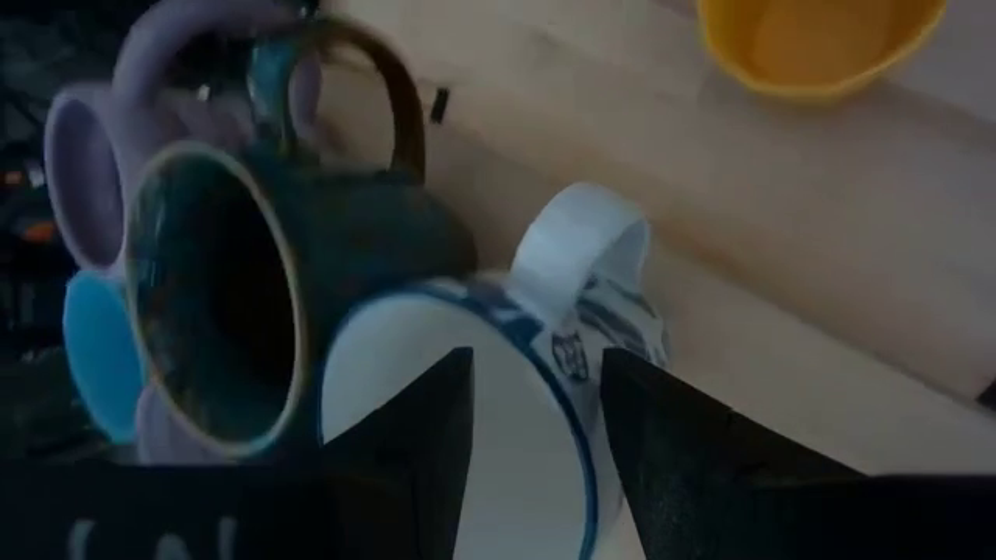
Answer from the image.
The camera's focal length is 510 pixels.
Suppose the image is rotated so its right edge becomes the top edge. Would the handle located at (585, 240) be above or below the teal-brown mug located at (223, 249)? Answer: above
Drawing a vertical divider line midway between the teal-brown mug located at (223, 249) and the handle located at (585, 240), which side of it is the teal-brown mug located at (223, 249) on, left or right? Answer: left
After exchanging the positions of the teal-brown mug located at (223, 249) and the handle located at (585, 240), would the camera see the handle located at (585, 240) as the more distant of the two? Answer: yes
